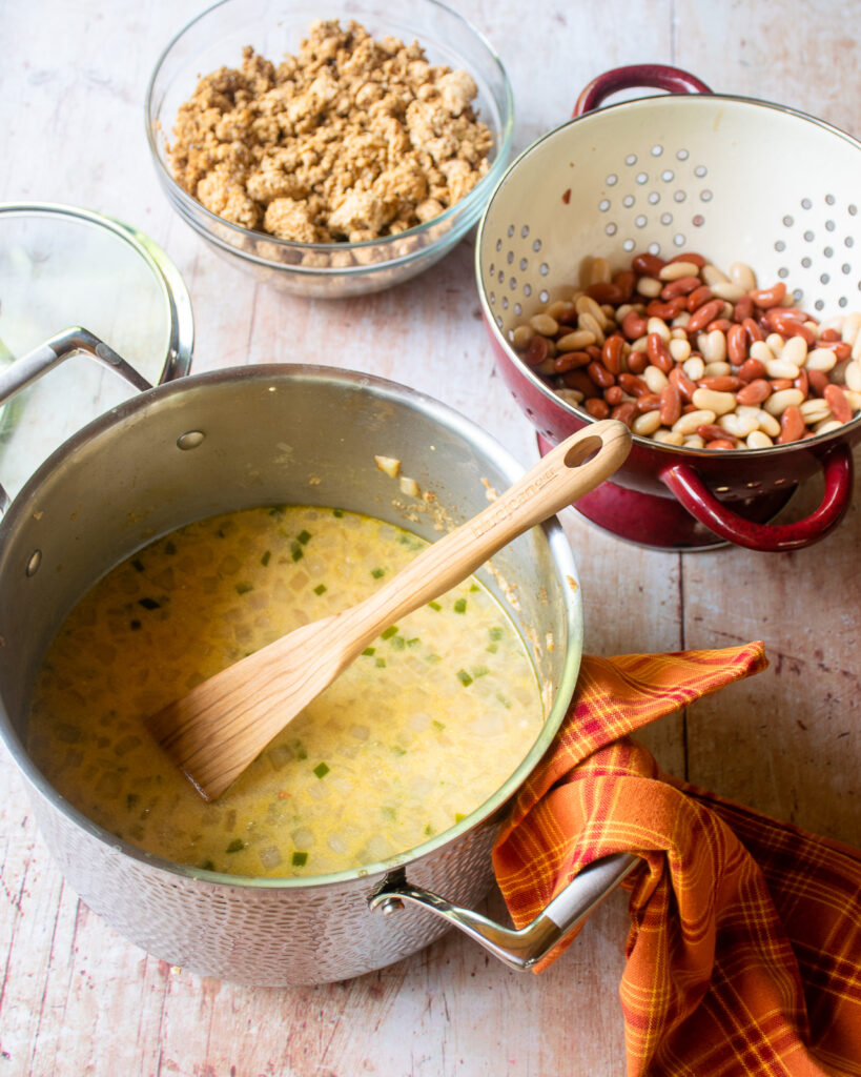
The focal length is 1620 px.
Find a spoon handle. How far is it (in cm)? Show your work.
Location: (490, 531)
Edge pixels: (342, 641), (628, 430)
Apparent size = sqrt((628 - 342)**2 + (641 - 430)**2) = 355 px
True size ~ 15.3 cm
Distance from the camera = focal length * true size / apparent size = 1620 * 15.3 / 355 = 69.8 cm
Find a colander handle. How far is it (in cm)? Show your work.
Location: (766, 532)
Edge pixels: (687, 508), (848, 506)
Apparent size = sqrt((848 - 687)**2 + (508 - 506)**2) = 161 px
True size ~ 7.6 cm
Distance from the camera = focal length * true size / apparent size = 1620 * 7.6 / 161 = 76.5 cm
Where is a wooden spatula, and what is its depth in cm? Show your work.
Location: (342, 636)
Edge pixels: (173, 759), (626, 430)
Apparent size = sqrt((626 - 173)**2 + (759 - 430)**2) = 560 px
True size ~ 25.2 cm
Distance from the camera = focal length * true size / apparent size = 1620 * 25.2 / 560 = 72.9 cm
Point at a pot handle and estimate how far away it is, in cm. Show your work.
Location: (532, 933)
Edge pixels: (370, 907), (635, 866)
Apparent size = sqrt((635 - 370)**2 + (907 - 866)**2) = 268 px
True size ~ 10.7 cm
Distance from the camera = focal length * true size / apparent size = 1620 * 10.7 / 268 = 64.7 cm
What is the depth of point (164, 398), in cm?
74.6
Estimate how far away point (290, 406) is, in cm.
78.1
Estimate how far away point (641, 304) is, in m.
0.922
